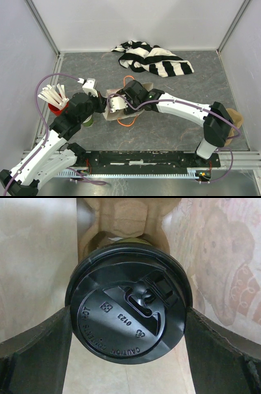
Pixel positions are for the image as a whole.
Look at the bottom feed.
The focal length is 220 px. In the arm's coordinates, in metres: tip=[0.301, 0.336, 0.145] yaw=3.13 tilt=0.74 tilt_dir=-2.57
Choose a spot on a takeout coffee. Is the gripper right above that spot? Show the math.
Takeout coffee: pixel (129, 304)
Spot straight below the gripper: (128, 311)
Error right in the picture ≈ -0.003 m
Error up in the picture ≈ 0.011 m
Picture right, in the arm's axes = (cos(yaw), sin(yaw)) = (cos(3.13), sin(3.13)) = (-1.000, 0.012)
Picture up, in the arm's axes = (-sin(yaw), cos(yaw)) = (-0.012, -1.000)
Move = error right * picture right + error up * picture up = -0.003 * (-1.000, 0.012) + 0.011 * (-0.012, -1.000) = (0.003, -0.011) m
Target = tip + move = (0.301, 0.336) + (0.003, -0.011) = (0.304, 0.325) m
Length of the move = sqrt(0.003^2 + (-0.011)^2) = 0.011 m
Lined up (within 0.02 m)? 0.011 < 0.02, so yes
